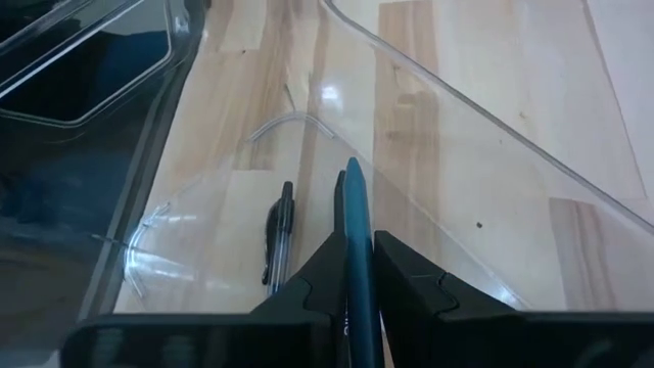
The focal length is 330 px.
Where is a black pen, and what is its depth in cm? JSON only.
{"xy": [276, 234], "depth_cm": 17.6}
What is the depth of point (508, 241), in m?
0.16
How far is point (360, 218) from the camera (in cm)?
10.9
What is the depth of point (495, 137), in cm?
18.5
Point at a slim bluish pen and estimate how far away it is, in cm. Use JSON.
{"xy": [356, 240], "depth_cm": 10.2}
